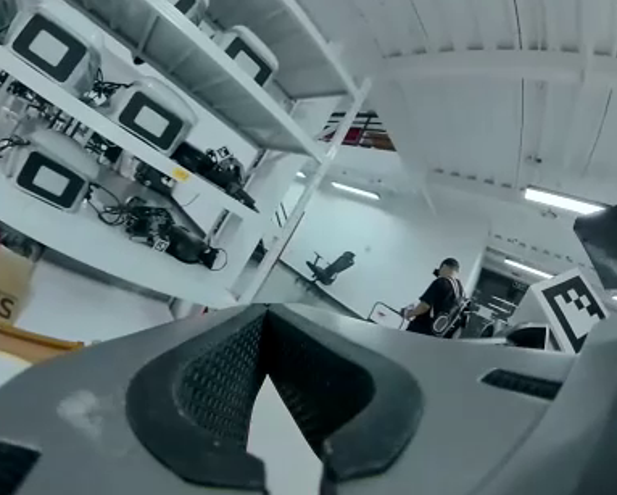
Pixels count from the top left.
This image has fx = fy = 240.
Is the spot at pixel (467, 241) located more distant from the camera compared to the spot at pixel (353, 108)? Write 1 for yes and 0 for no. 1
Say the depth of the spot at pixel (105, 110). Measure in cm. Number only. 60.9
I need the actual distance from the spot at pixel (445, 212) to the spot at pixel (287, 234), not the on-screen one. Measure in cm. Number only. 433.1
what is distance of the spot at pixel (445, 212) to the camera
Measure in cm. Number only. 449.2
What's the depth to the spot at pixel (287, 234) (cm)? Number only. 116.1
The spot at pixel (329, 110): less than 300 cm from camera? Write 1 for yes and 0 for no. 1
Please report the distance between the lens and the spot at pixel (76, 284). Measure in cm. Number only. 94.3
